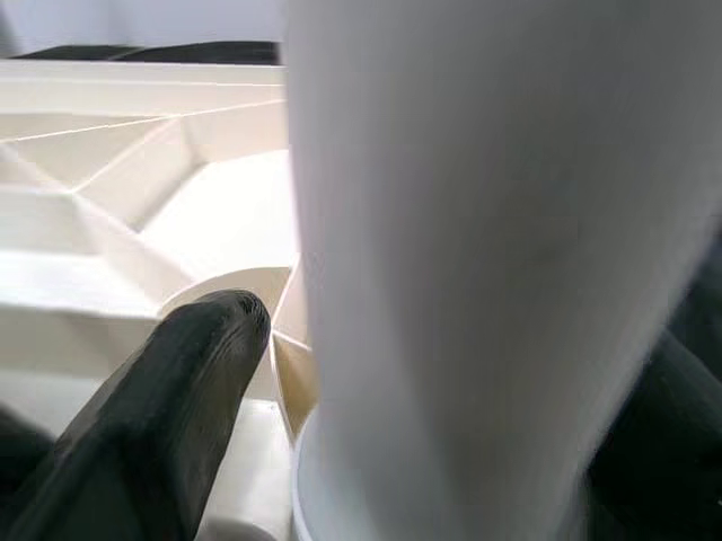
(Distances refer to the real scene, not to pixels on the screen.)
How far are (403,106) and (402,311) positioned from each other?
2.6 centimetres

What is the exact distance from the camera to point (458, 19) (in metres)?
0.048

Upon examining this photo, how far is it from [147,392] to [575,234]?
57mm

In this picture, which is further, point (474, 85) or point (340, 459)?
point (340, 459)

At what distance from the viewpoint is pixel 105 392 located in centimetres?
6.1

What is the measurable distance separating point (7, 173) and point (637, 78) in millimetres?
301

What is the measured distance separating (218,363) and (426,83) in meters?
0.050

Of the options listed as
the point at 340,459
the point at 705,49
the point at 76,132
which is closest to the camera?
the point at 705,49

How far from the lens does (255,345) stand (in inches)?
3.46

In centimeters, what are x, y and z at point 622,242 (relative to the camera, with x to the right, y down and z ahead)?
(3.1, -0.2, 5.4)

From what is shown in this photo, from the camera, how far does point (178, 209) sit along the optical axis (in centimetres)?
24.3

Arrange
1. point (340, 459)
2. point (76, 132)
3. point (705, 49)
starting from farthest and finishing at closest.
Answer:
1. point (76, 132)
2. point (340, 459)
3. point (705, 49)

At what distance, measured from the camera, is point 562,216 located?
0.167 feet

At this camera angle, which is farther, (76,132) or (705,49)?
(76,132)

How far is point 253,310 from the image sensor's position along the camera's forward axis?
9.0 cm

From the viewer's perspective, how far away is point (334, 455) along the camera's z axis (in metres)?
0.071

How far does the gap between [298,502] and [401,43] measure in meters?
0.067

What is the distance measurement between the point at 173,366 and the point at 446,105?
0.049 metres

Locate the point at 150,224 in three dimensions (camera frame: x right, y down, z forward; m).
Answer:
(-0.105, -0.019, 0.228)

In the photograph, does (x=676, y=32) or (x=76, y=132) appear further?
(x=76, y=132)

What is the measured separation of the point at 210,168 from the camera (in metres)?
0.286

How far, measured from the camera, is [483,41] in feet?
0.154

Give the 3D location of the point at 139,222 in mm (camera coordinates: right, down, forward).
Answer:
(-112, -20, 230)
